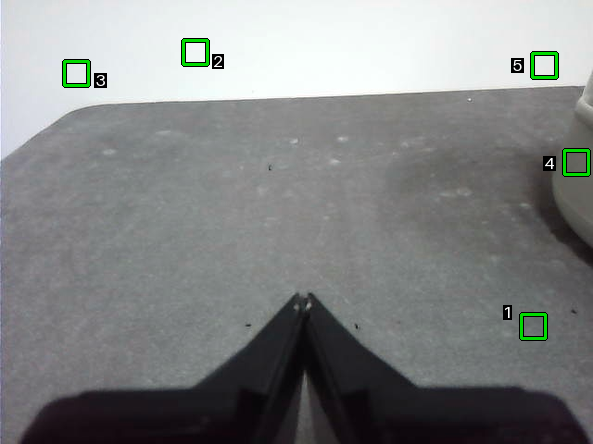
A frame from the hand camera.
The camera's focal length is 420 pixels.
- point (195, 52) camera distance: 68 centimetres.
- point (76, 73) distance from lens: 70 centimetres.
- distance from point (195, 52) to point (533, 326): 63 centimetres.
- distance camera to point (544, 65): 71 centimetres.
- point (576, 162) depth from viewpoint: 32 centimetres.
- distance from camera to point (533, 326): 27 centimetres.
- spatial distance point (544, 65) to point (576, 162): 49 centimetres.
